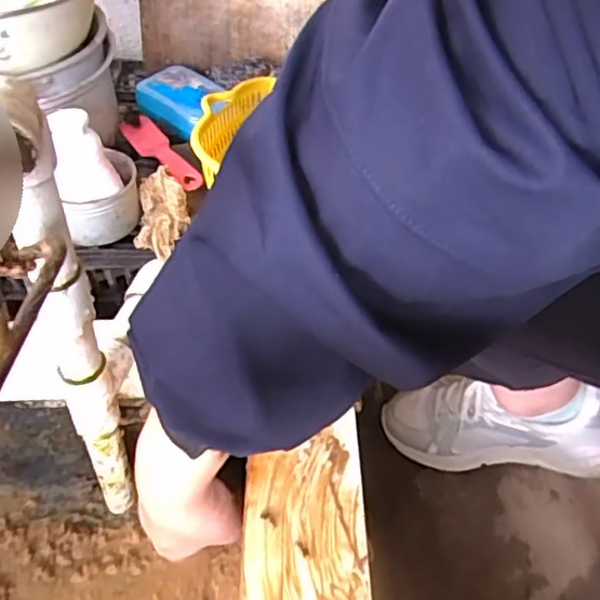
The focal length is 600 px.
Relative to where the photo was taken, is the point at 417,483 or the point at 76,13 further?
the point at 417,483

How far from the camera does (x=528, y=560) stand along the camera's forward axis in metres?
0.674

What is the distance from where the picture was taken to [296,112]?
0.240m

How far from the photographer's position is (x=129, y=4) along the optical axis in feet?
2.603

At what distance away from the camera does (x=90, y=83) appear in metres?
0.549

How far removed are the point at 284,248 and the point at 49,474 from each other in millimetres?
419

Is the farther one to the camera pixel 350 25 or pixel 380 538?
pixel 380 538

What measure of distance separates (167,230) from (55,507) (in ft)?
0.840

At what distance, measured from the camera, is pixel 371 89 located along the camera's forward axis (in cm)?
19.8

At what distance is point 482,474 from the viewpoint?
73.2cm

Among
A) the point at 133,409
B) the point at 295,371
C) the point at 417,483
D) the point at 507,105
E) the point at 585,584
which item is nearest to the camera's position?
the point at 507,105

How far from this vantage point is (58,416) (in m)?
0.502

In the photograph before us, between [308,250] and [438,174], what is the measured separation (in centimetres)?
6.7

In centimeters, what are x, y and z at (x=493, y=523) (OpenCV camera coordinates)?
(21.3, 23.7, 69.7)

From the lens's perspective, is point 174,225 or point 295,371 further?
point 174,225

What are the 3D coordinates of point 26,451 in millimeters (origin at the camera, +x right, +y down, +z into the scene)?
(-219, 116, 531)

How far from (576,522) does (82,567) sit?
19.75 inches

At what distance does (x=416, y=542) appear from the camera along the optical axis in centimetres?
69.2

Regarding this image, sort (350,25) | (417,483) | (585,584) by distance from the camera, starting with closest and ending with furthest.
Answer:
1. (350,25)
2. (585,584)
3. (417,483)

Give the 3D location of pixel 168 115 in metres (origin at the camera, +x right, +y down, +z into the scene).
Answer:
(-0.145, -0.205, 0.650)

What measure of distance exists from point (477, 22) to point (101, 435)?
15.50 inches

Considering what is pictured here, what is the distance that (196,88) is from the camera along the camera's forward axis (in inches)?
26.22

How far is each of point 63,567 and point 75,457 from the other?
0.269ft
